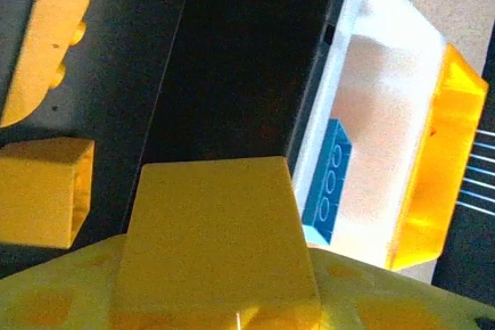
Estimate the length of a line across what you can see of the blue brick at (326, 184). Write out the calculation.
Real size ≈ 6.2 cm
Opposite edges: (316, 230), (340, 123)
Size in pixels = √((340 − 316)² + (230 − 123)²) = 110 px
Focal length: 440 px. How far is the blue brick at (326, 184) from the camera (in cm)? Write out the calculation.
Depth = focal length × real size ÷ size in pixels = 440 × 6.2 ÷ 110 = 24.8 cm
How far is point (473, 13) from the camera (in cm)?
52.5
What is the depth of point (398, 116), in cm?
25.2
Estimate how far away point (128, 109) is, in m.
0.197
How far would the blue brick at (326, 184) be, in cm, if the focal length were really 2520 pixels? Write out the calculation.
Depth = focal length × real size ÷ size in pixels = 2520 × 6.2 ÷ 110 = 142.0 cm
